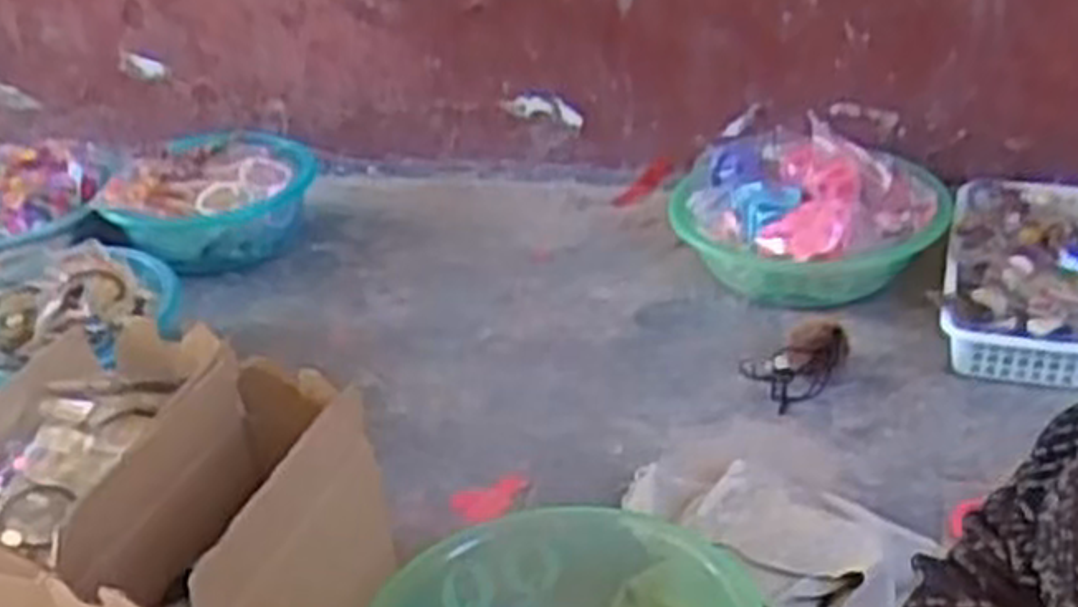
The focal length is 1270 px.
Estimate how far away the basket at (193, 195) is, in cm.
134.1
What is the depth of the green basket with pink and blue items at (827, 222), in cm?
114.3
